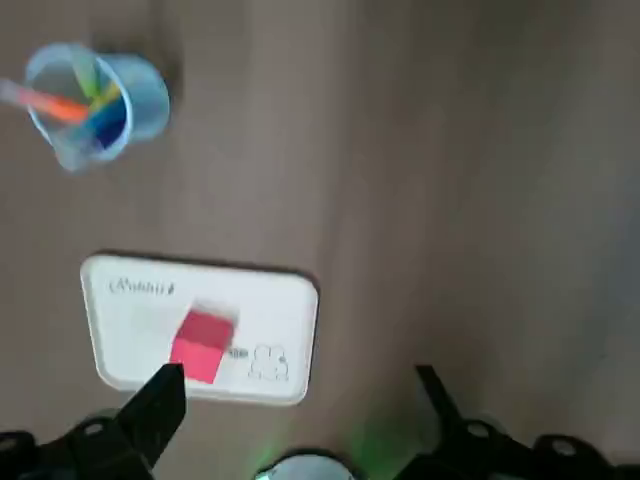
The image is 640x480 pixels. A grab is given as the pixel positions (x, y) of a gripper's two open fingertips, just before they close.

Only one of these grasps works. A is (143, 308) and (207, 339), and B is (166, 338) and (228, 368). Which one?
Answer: B

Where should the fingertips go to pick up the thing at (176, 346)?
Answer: [[174, 325], [227, 363]]

